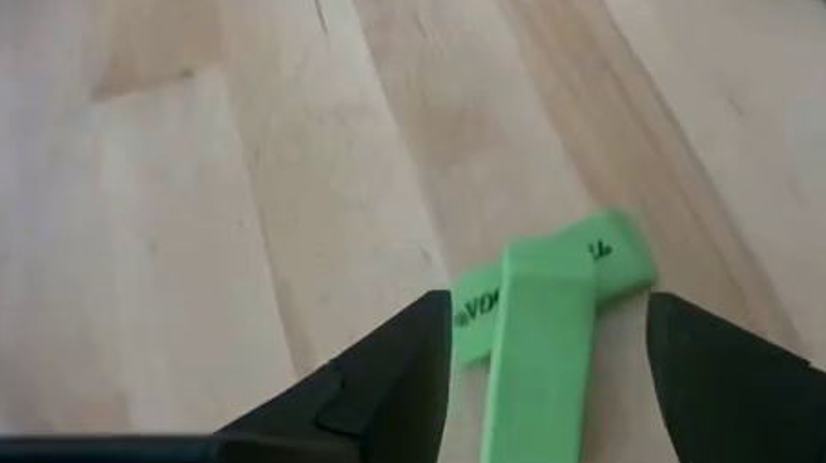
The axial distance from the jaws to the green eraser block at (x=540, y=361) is 17mm.
